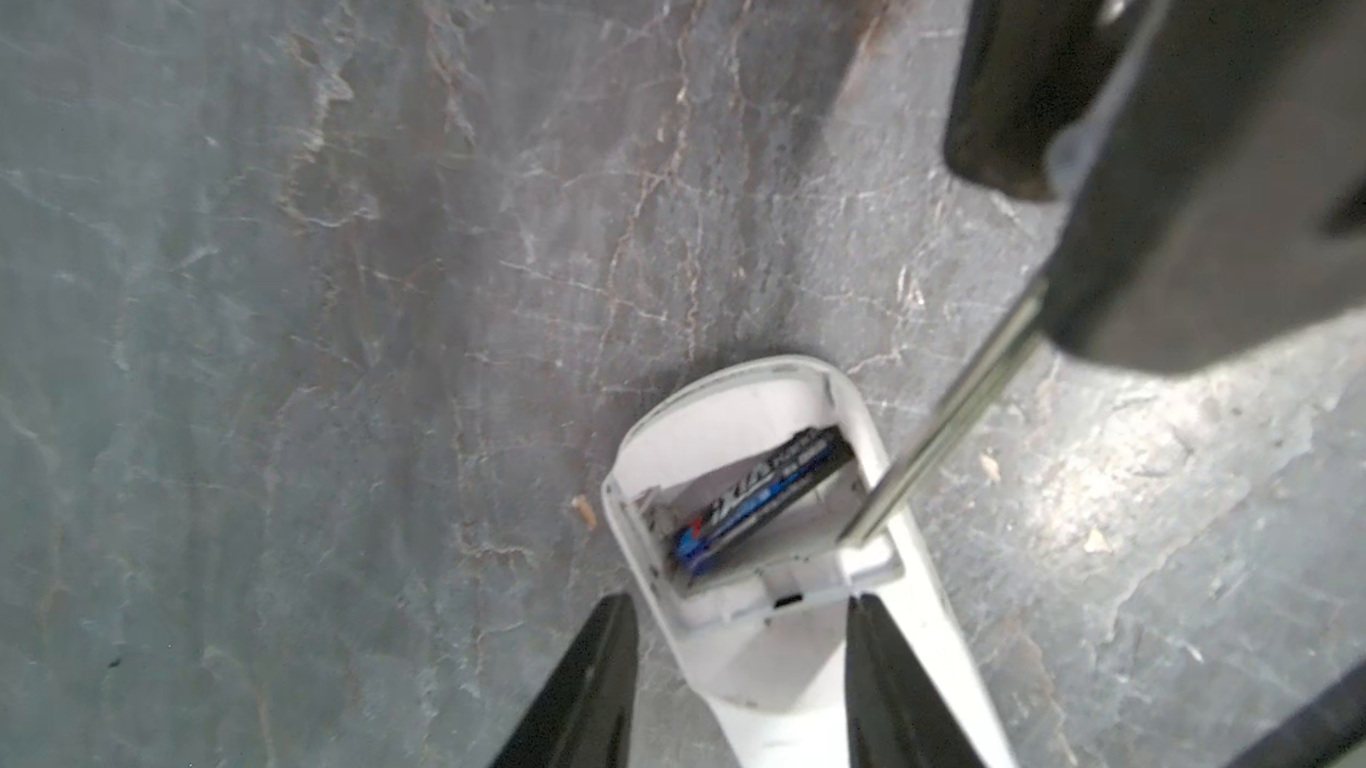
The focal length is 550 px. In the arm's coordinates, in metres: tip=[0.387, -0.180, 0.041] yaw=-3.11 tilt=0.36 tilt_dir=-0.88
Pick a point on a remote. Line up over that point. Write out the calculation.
Remote: at (781, 676)
Spot straight below the gripper: (745, 581)
Gap right in the picture ≈ 0.007 m
Gap up in the picture ≈ -0.016 m
Picture right, in the arm's axes = (cos(yaw), sin(yaw)) = (cos(-3.11), sin(-3.11)) = (-1.000, -0.032)
Picture up, in the arm's axes = (-sin(yaw), cos(yaw)) = (0.032, -1.000)
Move = gap right × picture right + gap up × picture up = 0.007 × (-1.000, -0.032) + (-0.016) × (0.032, -1.000) = (-0.008, 0.016) m
Goal = tip + move = (0.387, -0.180) + (-0.008, 0.016) = (0.379, -0.164) m
Length of the move = √((-0.008)² + 0.016²) = 0.018 m
Already lined up (within 0.02 m)? 0.018 < 0.02, so yes
